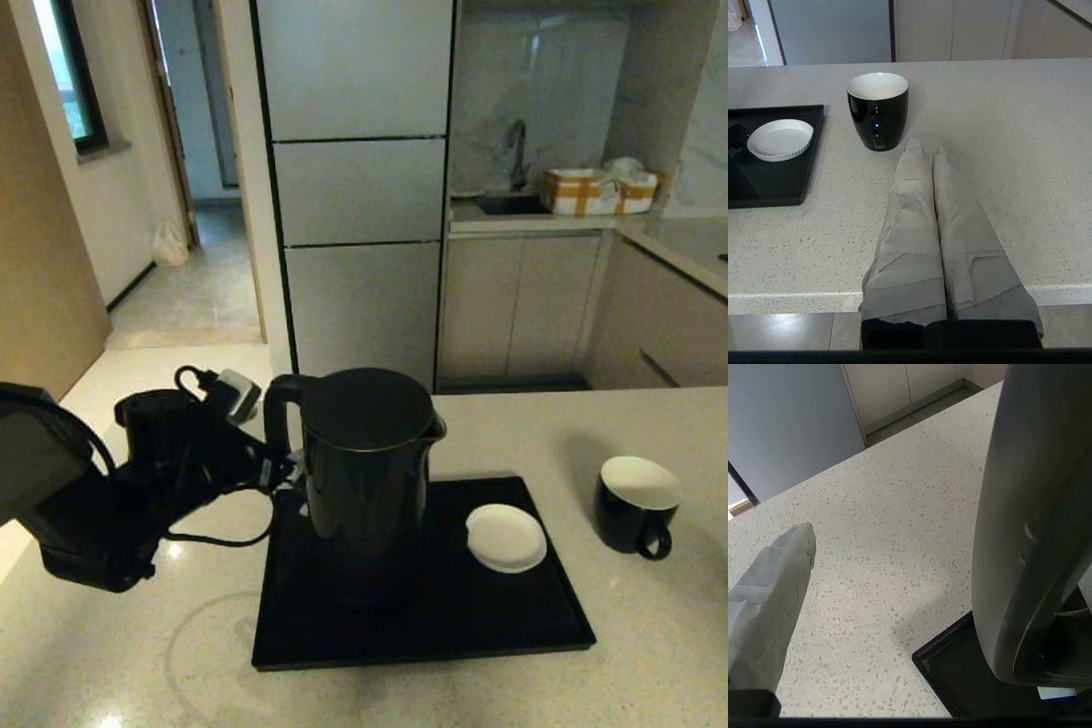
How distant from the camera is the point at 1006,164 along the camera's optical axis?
0.47 m

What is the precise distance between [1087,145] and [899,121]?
299 mm

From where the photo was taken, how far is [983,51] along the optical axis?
2.01m

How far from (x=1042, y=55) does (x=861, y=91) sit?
1.37 m

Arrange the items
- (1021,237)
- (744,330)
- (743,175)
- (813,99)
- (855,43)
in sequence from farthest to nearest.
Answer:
(855,43)
(744,330)
(813,99)
(743,175)
(1021,237)

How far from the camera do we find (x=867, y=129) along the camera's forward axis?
18.10 inches

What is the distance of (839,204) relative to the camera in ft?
1.36

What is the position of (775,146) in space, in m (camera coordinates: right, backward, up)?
(-0.211, -0.506, 0.057)

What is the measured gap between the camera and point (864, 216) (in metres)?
0.40

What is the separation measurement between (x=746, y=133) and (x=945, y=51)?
169.5cm

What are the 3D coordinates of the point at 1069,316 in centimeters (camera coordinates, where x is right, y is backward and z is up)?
(54.1, -110.8, -45.6)

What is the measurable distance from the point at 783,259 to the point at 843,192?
11.7cm

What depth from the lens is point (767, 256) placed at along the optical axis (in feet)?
1.16

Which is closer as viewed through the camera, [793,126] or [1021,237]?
[1021,237]

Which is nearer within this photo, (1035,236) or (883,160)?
(1035,236)

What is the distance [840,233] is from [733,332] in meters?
0.93

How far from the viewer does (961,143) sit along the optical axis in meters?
0.52

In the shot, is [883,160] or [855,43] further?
[855,43]

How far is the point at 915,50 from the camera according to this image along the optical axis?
196.7cm

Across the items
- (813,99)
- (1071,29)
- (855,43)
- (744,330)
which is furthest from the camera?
(855,43)

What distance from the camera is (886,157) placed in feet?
1.60

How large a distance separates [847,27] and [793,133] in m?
1.43

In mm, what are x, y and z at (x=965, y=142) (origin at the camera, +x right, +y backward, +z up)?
(88, -518, 63)
